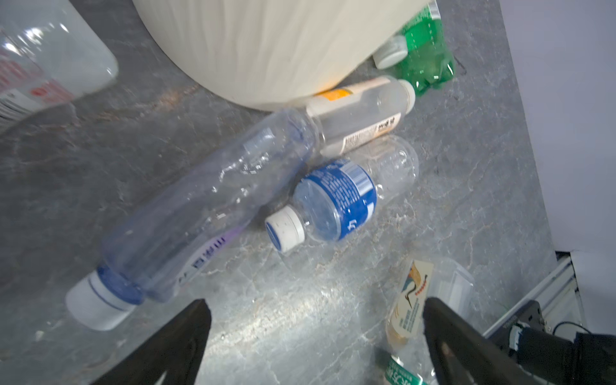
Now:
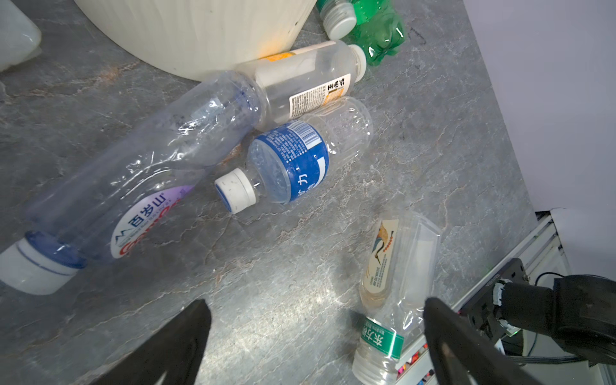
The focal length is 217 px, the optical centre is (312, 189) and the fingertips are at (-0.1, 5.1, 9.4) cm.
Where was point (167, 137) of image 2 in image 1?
[231, 179]
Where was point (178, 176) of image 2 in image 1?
[238, 217]
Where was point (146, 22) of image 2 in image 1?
[220, 61]
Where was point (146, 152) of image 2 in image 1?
[213, 194]
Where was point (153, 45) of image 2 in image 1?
[219, 78]
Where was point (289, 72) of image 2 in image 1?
[346, 112]
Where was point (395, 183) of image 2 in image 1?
[426, 219]
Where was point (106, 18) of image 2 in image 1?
[177, 46]
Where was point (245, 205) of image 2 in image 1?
[294, 244]
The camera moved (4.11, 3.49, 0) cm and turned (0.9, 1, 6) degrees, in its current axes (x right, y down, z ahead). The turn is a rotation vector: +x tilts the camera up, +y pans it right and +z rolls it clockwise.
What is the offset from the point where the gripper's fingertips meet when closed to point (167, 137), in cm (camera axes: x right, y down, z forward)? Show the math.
In image 1: (231, 179)
Lens distortion: small
Corrected for the turn = (231, 179) rotated by (-0.9, -1, -6) degrees = (226, 191)
Disparity in x = 226 − 167 = 59 px
Pixels from centre = 226 − 312 = -86 px
Depth = (focal length × move right − pixels from centre × move ahead) ÷ disparity = (217 × 4.11 − (-86) × 0) ÷ 59 = (891.87 − 0) ÷ 59 = 891.87 ÷ 59 = 15.1 cm
Right of the camera ≈ -10.1 cm
Down from the camera ≈ -3.4 cm
From the fingertips = (right, down, depth) − fingertips = (-10.1, -3.4, 15.1) − (-0.1, 5.1, 9.4) = (-10.0, -8.5, 5.7) cm
Would the fingertips close on that exact spot? no
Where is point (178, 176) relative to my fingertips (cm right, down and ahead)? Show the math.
In image 1: (238, 217)
Lens distortion: small
Corrected for the turn = (238, 217) rotated by (-0.9, -1, -6) degrees = (237, 228)
Disparity in x = 237 − 178 = 59 px
Pixels from centre = 237 − 312 = -75 px
Depth = (focal length × move right − pixels from centre × move ahead) ÷ disparity = (217 × 4.11 − (-75) × 0) ÷ 59 = (891.87 − 0) ÷ 59 = 891.87 ÷ 59 = 15.1 cm
Right of the camera = (x − centre x) × depth ÷ focal length = (178 − 312) × 15.1 ÷ 217 = -9.3 cm
Down from the camera = (y − centre y) × depth ÷ focal length = (176 − 189) × 15.1 ÷ 217 = -0.9 cm
From the fingertips = (right, down, depth) − fingertips = (-9.3, -0.9, 15.1) − (-0.1, 5.1, 9.4) = (-9.2, -6.0, 5.7) cm
Would the fingertips close on that exact spot? no
